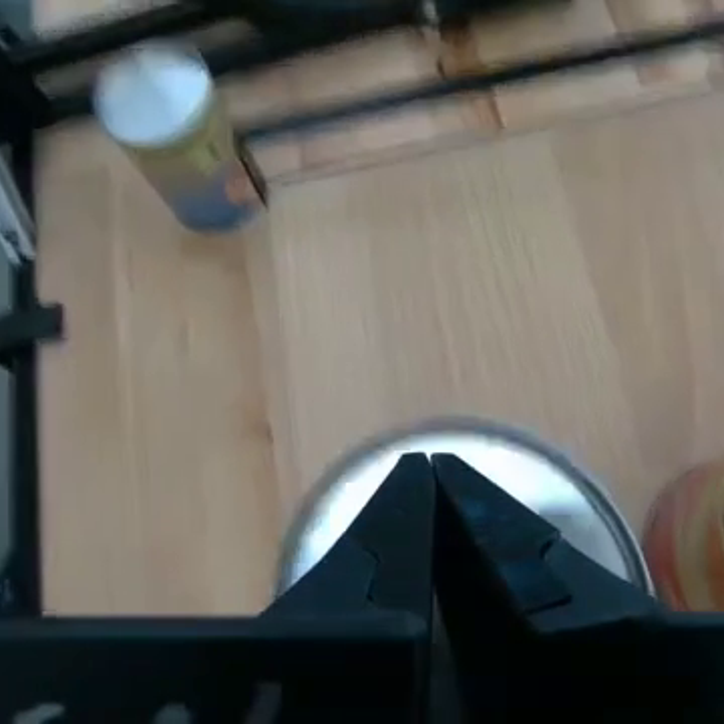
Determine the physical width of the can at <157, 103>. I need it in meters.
0.057 meters
